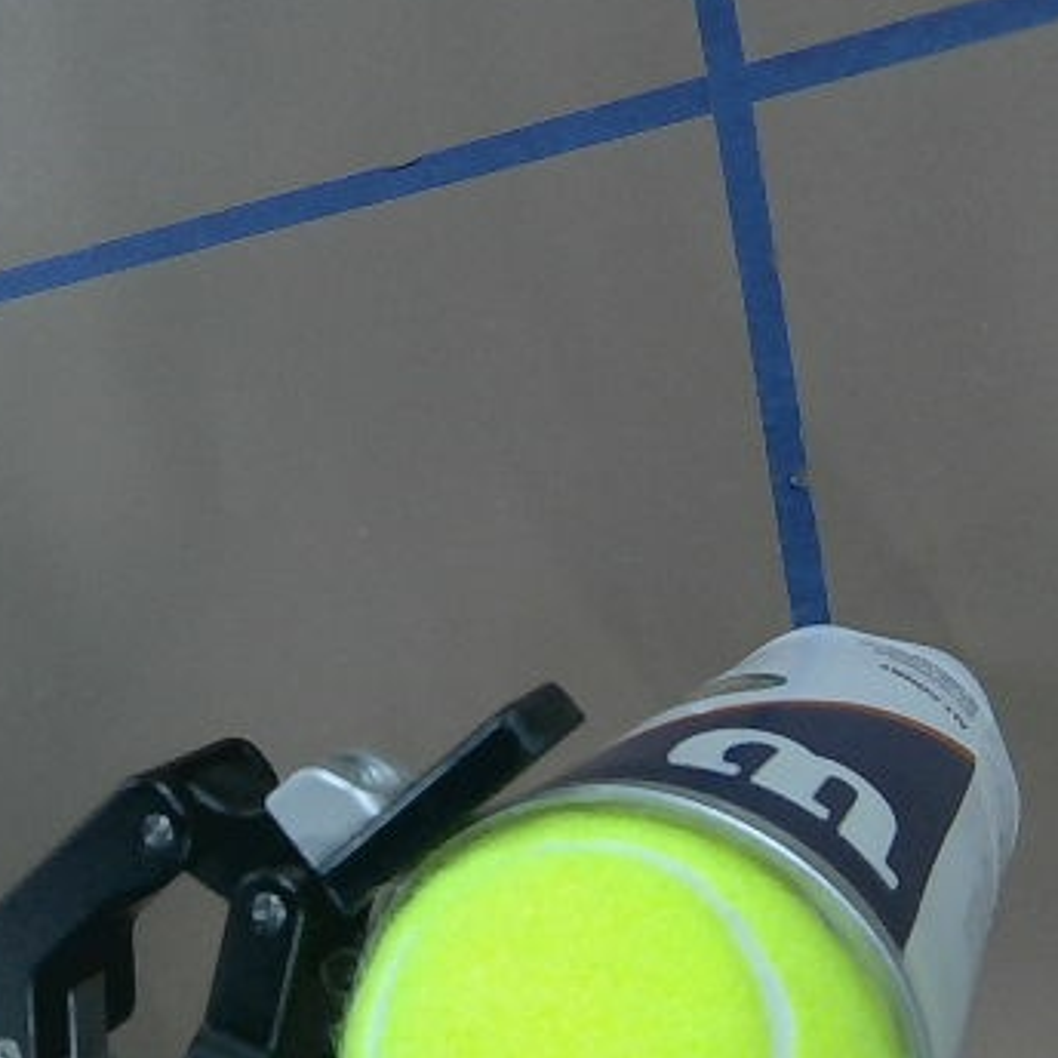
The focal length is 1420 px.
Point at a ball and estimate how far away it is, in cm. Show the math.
Pixel: (619, 1044)
Opposite edges: (342, 1030), (914, 1030)
Apparent size = 914 − 342 = 572 px
Physical size ≈ 6.2 cm
Depth = focal length × physical size / apparent size = 1420 × 6.2 / 572 = 15.4 cm
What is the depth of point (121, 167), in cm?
45.4
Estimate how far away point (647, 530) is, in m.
0.389
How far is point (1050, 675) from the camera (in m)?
0.348
